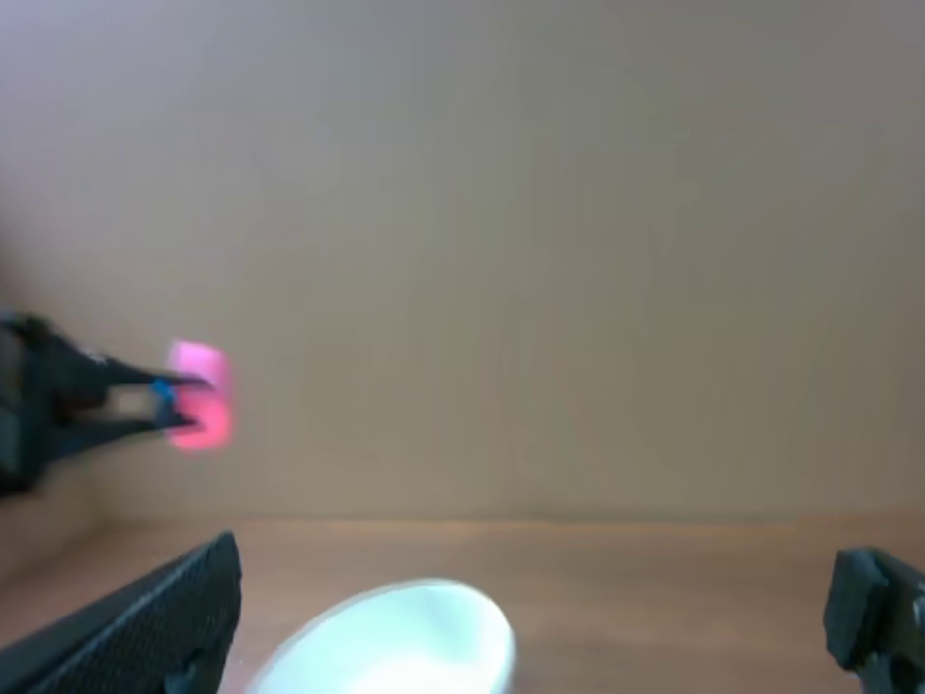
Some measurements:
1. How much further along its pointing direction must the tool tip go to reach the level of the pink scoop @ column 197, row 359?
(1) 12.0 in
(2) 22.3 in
1
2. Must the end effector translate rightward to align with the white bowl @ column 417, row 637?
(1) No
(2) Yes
1
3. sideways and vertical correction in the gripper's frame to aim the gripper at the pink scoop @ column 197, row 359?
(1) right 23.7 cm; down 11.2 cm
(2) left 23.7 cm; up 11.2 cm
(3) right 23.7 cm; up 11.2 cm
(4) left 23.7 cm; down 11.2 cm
4
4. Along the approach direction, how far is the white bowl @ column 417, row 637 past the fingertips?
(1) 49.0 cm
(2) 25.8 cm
2
